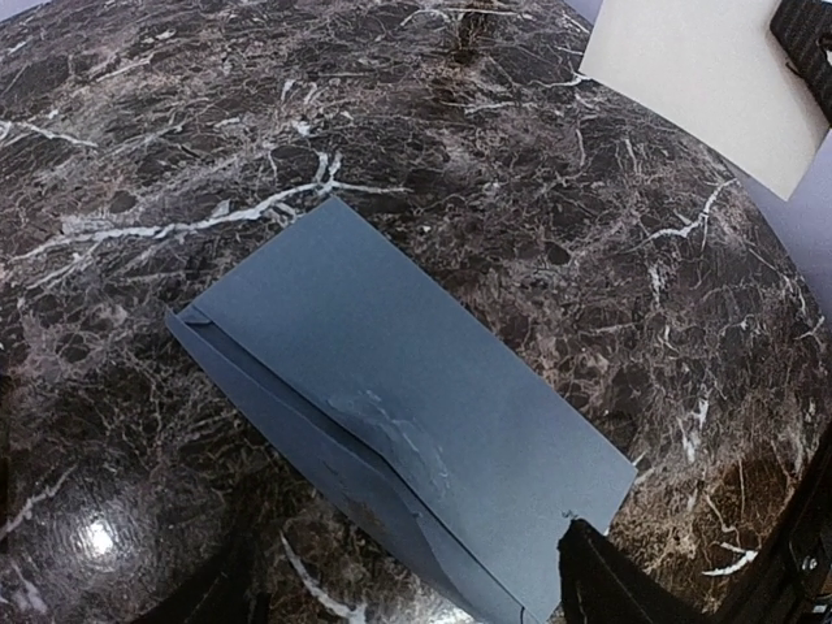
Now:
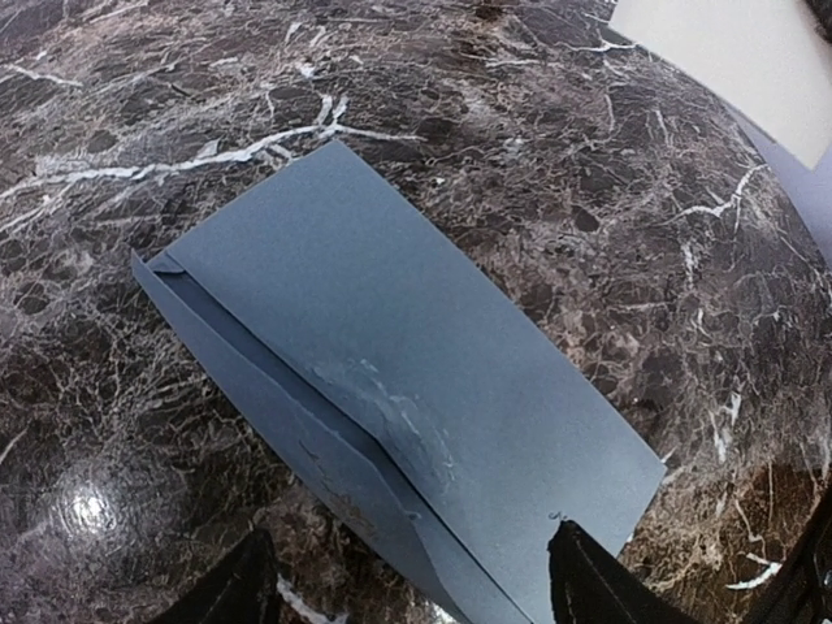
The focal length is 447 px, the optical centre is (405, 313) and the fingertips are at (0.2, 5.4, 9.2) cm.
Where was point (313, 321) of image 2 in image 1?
[324, 360]
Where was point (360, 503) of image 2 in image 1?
[374, 507]
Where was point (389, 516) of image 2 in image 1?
[397, 517]
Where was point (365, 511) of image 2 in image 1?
[378, 514]
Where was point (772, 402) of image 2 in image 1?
[741, 405]
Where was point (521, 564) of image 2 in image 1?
[511, 557]
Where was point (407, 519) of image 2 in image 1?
[411, 518]
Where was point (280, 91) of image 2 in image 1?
[280, 151]
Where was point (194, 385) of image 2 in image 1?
[226, 419]
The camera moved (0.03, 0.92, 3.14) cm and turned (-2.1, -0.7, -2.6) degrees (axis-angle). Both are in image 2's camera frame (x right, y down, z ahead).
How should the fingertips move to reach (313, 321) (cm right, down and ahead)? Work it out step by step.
Match in image 1: (324, 360)
Lens distortion: small
Without the rotation = (324, 360) rotated by (2.1, 0.7, 2.6) degrees = (328, 340)
Disparity in y = 340 − 321 = 19 px
Pixels from centre = 340 − 313 = 27 px
Depth = (focal length × move down − pixels from centre × move ahead) ÷ disparity = (447 × 0.92 − 27 × 3.14) ÷ 19 = (411.24 − 84.78) ÷ 19 = 326.46 ÷ 19 = 17.2 cm
Right of the camera = (x − centre x) × depth ÷ focal length = (313 − 405) × 17.2 ÷ 447 = -3.5 cm
Down from the camera = (y − centre y) × depth ÷ focal length = (321 − 313) × 17.2 ÷ 447 = 0.3 cm
From the fingertips = (right, down, depth) − fingertips = (-3.5, 0.3, 17.2) − (0.2, 5.4, 9.2) = (-3.7, -5.1, 8.0) cm
Between the fingers? no
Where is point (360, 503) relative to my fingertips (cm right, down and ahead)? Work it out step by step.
Match in image 1: (374, 507)
Lens distortion: too large to triangulate
Estimated depth ≈ 13.7 cm
Right of the camera ≈ -1.5 cm
Down from the camera ≈ 6.2 cm
From the fingertips = (right, down, depth) − fingertips = (-1.5, 6.2, 13.7) − (0.2, 5.4, 9.2) = (-1.7, 0.8, 4.5) cm
Between the fingers? no
